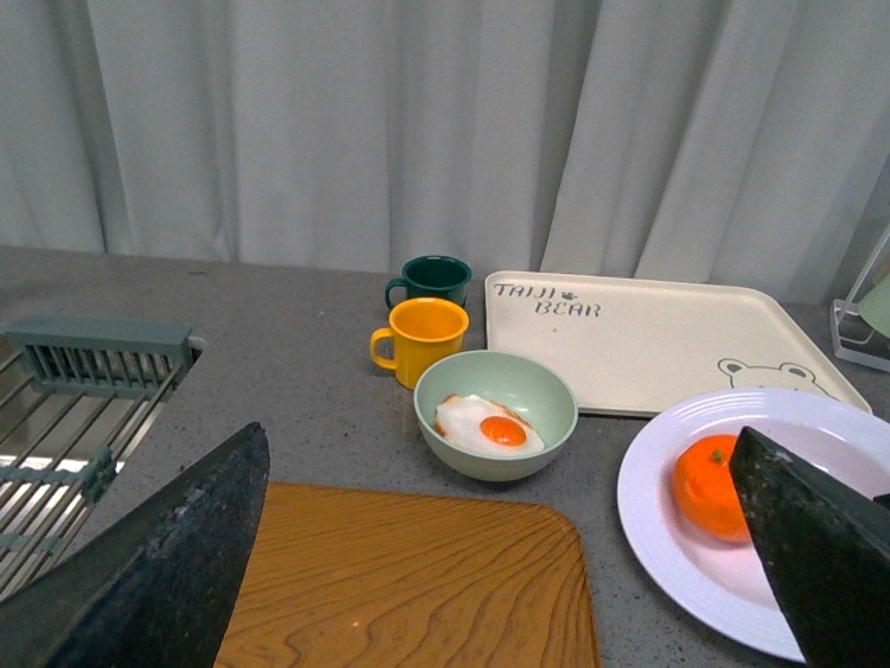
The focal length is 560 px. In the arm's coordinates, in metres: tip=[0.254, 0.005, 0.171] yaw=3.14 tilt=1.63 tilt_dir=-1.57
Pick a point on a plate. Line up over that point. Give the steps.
Plate: pixel (668, 550)
Spot straight below the gripper: below the picture
Error right in the picture ≈ 0.153 m
Error up in the picture ≈ 0.194 m
Picture right, in the arm's axes = (cos(yaw), sin(yaw)) = (cos(3.14), sin(3.14)) = (-1.000, 0.002)
Picture up, in the arm's axes = (-sin(yaw), cos(yaw)) = (-0.002, -1.000)
Move = error right · picture right + error up · picture up = 0.153 · (-1.000, 0.002) + 0.194 · (-0.002, -1.000) = (-0.153, -0.194) m
New position = tip + move = (0.254, 0.005) + (-0.153, -0.194) = (0.101, -0.189) m
Distance to move = √((-0.153)² + (-0.194)²) = 0.247 m
Lined up to begin with (within 0.02 m)? 0.247 ≥ 0.02, so no
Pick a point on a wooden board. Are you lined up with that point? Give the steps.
Wooden board: pixel (405, 576)
Spot straight below the gripper: below the picture
Error right in the picture ≈ -0.029 m
Error up in the picture ≈ 0.172 m
Picture right, in the arm's axes = (cos(yaw), sin(yaw)) = (cos(3.14), sin(3.14)) = (-1.000, 0.002)
Picture up, in the arm's axes = (-sin(yaw), cos(yaw)) = (-0.002, -1.000)
Move = error right · picture right + error up · picture up = -0.029 · (-1.000, 0.002) + 0.172 · (-0.002, -1.000) = (0.029, -0.172) m
New position = tip + move = (0.254, 0.005) + (0.029, -0.172) = (0.283, -0.167) m
Distance to move = √(0.029² + (-0.172)²) = 0.174 m
Lined up (within 0.02 m)? 0.174 ≥ 0.02, so no
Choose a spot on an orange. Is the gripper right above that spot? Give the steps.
Orange: pixel (708, 484)
Spot straight below the gripper: below the picture
Error right in the picture ≈ 0.190 m
Error up in the picture ≈ 0.231 m
Picture right, in the arm's axes = (cos(yaw), sin(yaw)) = (cos(3.14), sin(3.14)) = (-1.000, 0.002)
Picture up, in the arm's axes = (-sin(yaw), cos(yaw)) = (-0.002, -1.000)
Move = error right · picture right + error up · picture up = 0.190 · (-1.000, 0.002) + 0.231 · (-0.002, -1.000) = (-0.190, -0.231) m
New position = tip + move = (0.254, 0.005) + (-0.190, -0.231) = (0.064, -0.226) m
Distance to move = √((-0.190)² + (-0.231)²) = 0.299 m
Lined up (within 0.02 m)? 0.299 ≥ 0.02, so no
